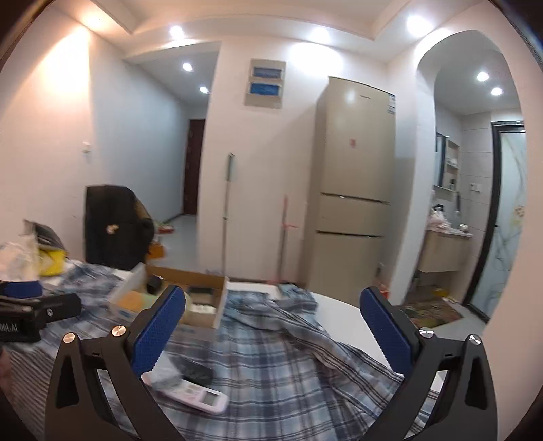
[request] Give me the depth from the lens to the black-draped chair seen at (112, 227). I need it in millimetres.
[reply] That's 1231 mm.
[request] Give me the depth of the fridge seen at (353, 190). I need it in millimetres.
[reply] That's 1260 mm.
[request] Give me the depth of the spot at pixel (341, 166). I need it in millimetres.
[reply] That's 1227 mm.
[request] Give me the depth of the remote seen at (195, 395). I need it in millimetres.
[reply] That's 192 mm.
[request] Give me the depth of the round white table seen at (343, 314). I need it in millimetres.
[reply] That's 448 mm.
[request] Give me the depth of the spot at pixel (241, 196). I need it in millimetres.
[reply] That's 1745 mm.
